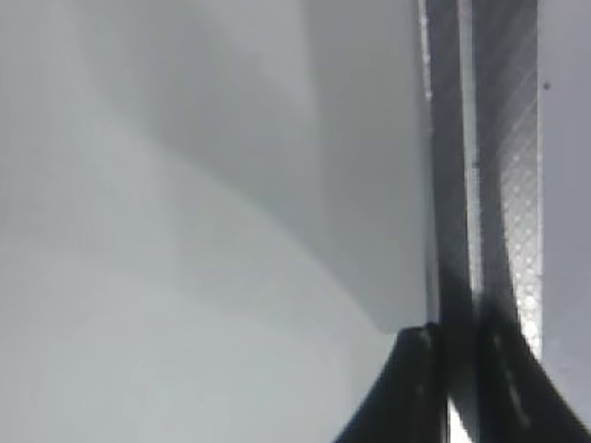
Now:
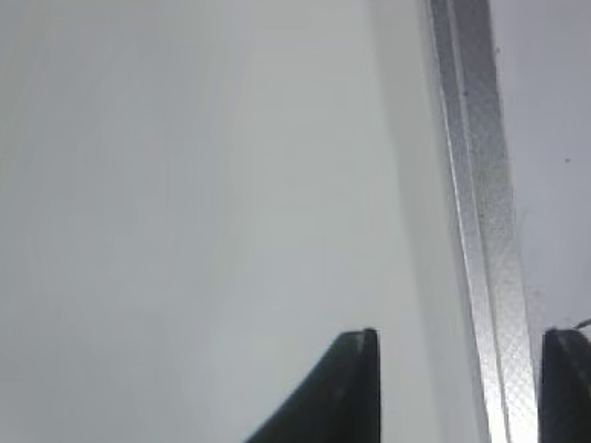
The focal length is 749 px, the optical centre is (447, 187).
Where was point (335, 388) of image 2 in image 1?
on the gripper
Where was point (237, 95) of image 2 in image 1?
[57, 119]
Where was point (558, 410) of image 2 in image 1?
on the gripper
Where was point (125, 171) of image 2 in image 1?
out of view
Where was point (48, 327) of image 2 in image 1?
out of view
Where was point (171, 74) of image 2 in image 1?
out of view
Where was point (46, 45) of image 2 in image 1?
out of view
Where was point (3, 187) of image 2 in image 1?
out of view
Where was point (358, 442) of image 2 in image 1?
on the gripper
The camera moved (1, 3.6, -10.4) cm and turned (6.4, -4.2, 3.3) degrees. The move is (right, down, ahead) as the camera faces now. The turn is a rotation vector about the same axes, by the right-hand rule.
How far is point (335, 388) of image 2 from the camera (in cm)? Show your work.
Same point in image 1: it moves with the camera, so can't triangulate
Depth by eye ≈ 9.5 cm
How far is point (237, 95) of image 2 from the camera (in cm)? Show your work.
Same point in image 1: (57, 119)
Lens distortion: small
Corrected for the turn = (57, 119) rotated by (-6.4, 4.2, -3.3) degrees = (124, 224)
Parallax in y = 224 - 95 = 129 px
Pixels from centre = 224 - 187 = 37 px
Depth = (focal length × move down - pixels from centre × move ahead) / parallax = (749 × 3.6 - 37 × (-10.4)) / 129 = (2696.4 - (-384.8)) / 129 = 3081.2 / 129 = 23.9 cm
